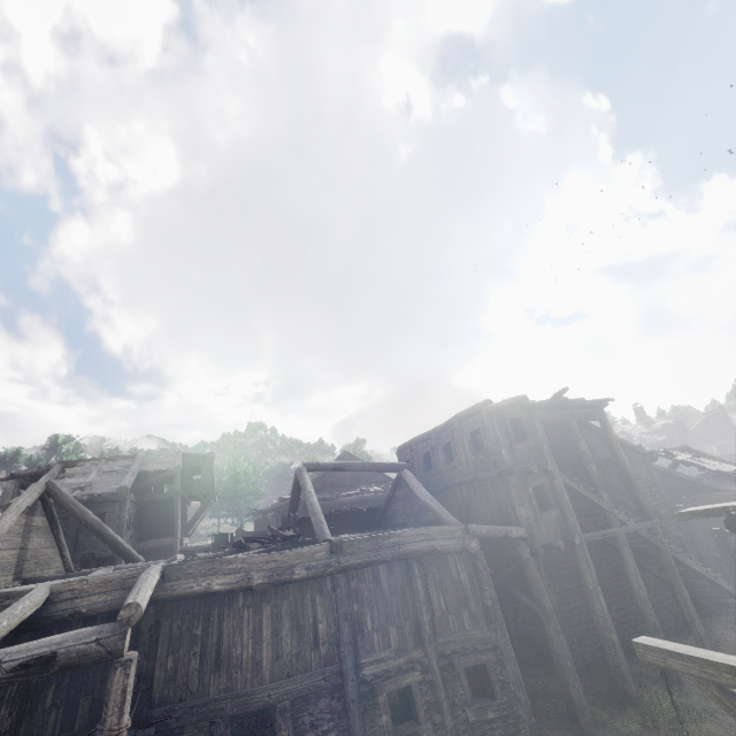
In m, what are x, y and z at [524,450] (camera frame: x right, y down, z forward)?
(6.60, 3.45, 15.46)

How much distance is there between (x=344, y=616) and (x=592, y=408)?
15206mm

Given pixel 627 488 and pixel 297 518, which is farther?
pixel 627 488

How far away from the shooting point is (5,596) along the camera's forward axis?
827cm

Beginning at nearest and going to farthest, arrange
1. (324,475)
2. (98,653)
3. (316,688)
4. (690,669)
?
(690,669)
(98,653)
(316,688)
(324,475)

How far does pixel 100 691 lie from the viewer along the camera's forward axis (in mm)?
8055

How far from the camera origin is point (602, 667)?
14.1 metres

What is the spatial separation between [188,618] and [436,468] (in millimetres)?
12926

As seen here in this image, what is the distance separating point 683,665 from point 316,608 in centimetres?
869

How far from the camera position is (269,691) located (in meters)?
8.95

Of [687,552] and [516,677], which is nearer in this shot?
[516,677]

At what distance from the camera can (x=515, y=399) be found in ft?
53.6

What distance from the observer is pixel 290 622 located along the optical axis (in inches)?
384

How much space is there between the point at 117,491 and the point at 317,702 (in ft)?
55.7

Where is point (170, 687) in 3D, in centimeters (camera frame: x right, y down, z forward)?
(-453, 733, 845)

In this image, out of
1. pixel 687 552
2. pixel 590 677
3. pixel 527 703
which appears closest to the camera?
pixel 527 703

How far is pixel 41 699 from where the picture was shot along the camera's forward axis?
305 inches

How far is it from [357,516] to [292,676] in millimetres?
9833

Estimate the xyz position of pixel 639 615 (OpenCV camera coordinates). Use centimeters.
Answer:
(1206, 1099, 1631)

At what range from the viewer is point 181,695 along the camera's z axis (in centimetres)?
845

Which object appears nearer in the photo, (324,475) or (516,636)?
(516,636)

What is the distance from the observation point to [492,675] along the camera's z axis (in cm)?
1072

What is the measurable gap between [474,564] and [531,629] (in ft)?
23.4
